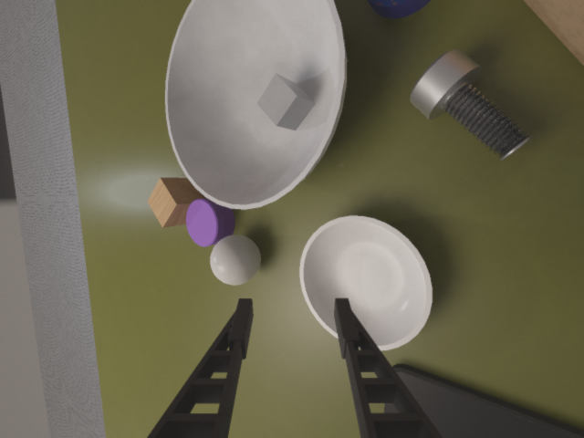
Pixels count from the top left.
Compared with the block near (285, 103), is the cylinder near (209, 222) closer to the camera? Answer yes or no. no
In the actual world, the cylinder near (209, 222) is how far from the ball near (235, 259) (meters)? 0.051 m
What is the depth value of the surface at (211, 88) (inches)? 9.3 in
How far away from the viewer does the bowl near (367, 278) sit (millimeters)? 194 mm
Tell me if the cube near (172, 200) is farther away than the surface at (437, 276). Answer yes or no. yes
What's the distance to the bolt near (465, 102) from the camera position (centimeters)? 13.7 cm
